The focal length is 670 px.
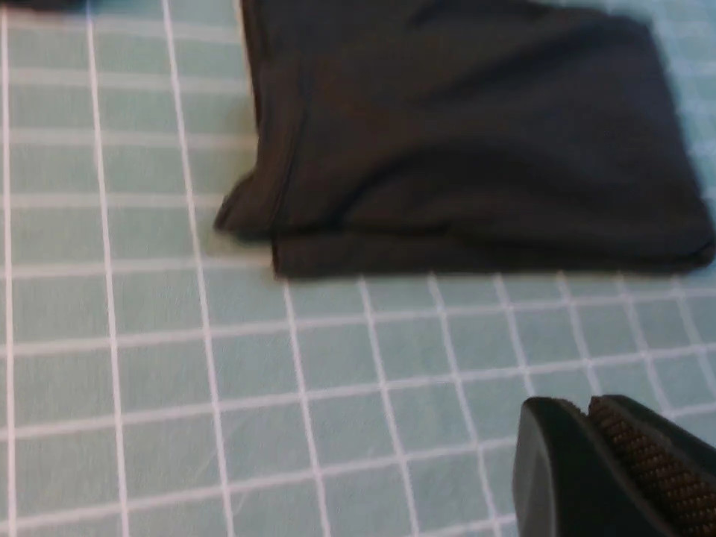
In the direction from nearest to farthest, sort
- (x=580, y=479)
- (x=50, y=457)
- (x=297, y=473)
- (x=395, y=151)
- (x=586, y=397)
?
1. (x=580, y=479)
2. (x=50, y=457)
3. (x=297, y=473)
4. (x=395, y=151)
5. (x=586, y=397)

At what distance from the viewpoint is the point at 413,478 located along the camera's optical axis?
0.366 m

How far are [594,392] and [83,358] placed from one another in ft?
1.003

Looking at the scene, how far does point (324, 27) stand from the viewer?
0.466m

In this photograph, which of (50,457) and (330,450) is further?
(330,450)

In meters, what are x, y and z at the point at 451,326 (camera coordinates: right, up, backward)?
(0.057, -0.036, -0.416)

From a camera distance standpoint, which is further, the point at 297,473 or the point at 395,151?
the point at 395,151

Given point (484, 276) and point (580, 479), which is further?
point (484, 276)

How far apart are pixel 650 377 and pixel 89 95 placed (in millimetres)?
396

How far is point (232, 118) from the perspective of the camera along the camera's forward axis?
420 millimetres

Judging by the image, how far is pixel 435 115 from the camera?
0.415 metres

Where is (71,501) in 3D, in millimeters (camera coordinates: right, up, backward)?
(-131, -107, -303)

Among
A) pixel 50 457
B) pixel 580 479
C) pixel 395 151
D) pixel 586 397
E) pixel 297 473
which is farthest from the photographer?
pixel 586 397

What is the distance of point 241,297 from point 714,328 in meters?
0.340

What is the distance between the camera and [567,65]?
0.488m

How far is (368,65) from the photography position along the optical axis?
42.7 centimetres

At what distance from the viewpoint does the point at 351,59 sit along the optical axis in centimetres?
42.7

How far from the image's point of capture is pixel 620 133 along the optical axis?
0.487 metres

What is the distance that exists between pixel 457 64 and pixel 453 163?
0.264 ft

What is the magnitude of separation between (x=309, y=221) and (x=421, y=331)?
0.321ft

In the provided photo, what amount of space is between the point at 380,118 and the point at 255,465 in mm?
209

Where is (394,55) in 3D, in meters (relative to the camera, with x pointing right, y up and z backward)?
(0.023, 0.137, -0.437)

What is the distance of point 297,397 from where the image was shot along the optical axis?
36.3 centimetres
